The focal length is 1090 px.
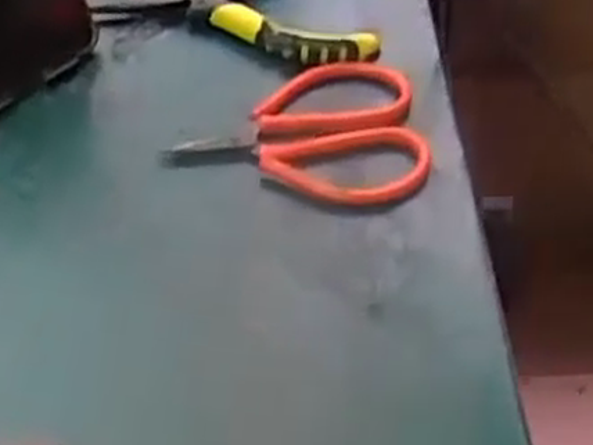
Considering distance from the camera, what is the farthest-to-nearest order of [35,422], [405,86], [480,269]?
[405,86] → [480,269] → [35,422]

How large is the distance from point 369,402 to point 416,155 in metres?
0.12

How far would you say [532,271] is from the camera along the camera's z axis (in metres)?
1.25

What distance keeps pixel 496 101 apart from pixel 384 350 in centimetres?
71.7

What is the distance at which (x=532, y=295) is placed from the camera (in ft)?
4.16

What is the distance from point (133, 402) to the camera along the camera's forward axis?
0.42m

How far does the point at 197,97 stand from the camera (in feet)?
1.66

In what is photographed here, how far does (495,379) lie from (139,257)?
0.496ft

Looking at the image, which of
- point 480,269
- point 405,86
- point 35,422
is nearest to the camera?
point 35,422

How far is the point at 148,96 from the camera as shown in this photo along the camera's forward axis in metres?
0.51

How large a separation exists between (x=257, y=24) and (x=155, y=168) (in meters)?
0.09

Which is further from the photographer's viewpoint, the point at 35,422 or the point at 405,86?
the point at 405,86

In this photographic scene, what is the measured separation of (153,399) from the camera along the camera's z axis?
1.391 feet

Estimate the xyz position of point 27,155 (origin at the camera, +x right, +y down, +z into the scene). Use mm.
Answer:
(-123, -30, 488)

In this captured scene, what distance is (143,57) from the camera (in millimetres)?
526

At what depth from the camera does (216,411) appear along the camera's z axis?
0.42m

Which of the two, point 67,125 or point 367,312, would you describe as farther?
point 67,125

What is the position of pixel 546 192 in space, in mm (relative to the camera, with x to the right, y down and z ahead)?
(265, -34, 1190)

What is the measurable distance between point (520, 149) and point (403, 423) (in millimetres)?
776

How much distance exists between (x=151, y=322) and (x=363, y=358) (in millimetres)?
85

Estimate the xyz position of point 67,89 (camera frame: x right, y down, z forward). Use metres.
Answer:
(-0.110, -0.064, 0.515)

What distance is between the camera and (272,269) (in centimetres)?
45.4
